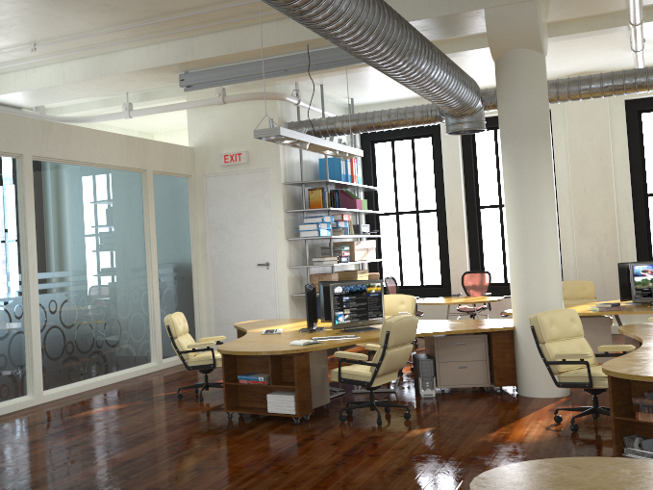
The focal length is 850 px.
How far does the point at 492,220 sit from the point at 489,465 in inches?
647

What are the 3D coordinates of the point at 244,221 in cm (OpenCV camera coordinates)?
(-134, -37, 1390)

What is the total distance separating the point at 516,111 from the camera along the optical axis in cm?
961

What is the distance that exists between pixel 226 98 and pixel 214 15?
3.38 metres

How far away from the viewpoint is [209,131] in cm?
1405

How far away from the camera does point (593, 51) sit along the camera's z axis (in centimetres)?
1373

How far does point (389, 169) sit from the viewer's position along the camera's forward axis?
74.5ft

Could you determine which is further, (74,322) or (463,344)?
(74,322)

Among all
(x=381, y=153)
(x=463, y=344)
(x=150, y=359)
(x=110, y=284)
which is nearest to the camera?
(x=463, y=344)

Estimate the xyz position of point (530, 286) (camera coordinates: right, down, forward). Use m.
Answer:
(2.11, 0.43, 9.60)

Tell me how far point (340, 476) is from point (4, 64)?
750 centimetres

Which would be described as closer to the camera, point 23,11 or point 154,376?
point 23,11

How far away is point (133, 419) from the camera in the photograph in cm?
886

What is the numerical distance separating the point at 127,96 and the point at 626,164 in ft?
28.0

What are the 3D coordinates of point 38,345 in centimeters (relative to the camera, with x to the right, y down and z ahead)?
(-346, 122, 996)

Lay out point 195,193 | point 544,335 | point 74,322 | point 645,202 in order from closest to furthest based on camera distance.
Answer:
point 544,335
point 74,322
point 195,193
point 645,202

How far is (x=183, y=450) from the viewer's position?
7414 mm

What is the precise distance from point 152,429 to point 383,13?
175 inches

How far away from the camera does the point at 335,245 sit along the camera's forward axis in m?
15.3

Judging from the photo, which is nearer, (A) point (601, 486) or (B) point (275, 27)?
(A) point (601, 486)

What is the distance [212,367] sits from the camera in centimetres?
980

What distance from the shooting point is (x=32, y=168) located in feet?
32.8

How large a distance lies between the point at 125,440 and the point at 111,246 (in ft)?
14.6
